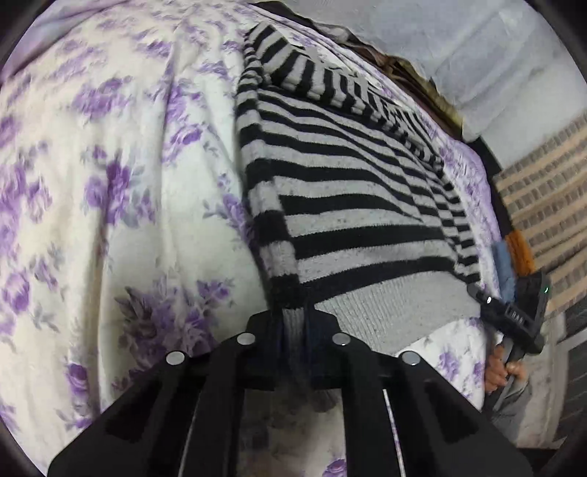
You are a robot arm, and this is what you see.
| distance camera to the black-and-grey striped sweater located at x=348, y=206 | 0.16m |
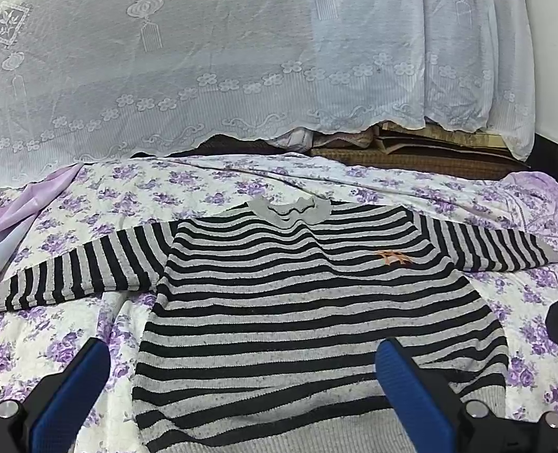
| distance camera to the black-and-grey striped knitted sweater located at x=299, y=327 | 0.33m |
